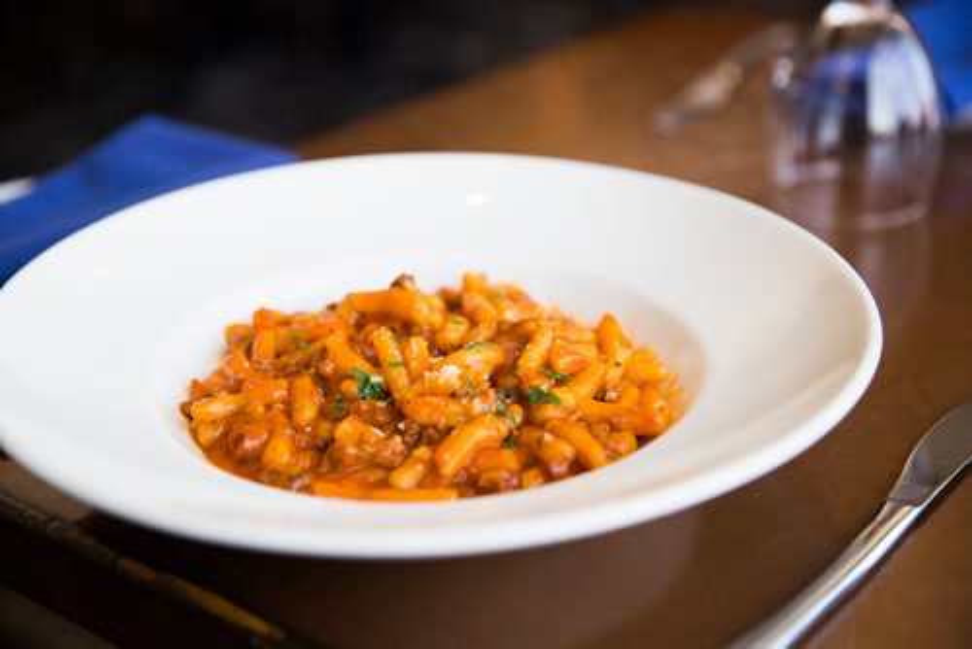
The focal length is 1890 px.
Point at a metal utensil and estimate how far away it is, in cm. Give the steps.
Position in the image: (722, 78)
Endpoints: (656, 131), (792, 26)
Size in pixels = √((792 − 656)² + (131 − 26)²) = 172 px
Actual size ≈ 8.9 cm
Depth = focal length × actual size ÷ size in pixels = 1890 × 8.9 ÷ 172 = 97.8 cm
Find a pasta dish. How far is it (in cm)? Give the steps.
Position in the image: (426, 395)
Endpoints: (181, 407), (675, 387)
Size in pixels = √((675 − 181)² + (407 − 387)²) = 494 px
Actual size ≈ 16.6 cm
Depth = focal length × actual size ÷ size in pixels = 1890 × 16.6 ÷ 494 = 63.5 cm
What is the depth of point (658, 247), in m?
0.71
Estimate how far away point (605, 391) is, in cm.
64.5
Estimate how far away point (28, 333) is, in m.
0.64
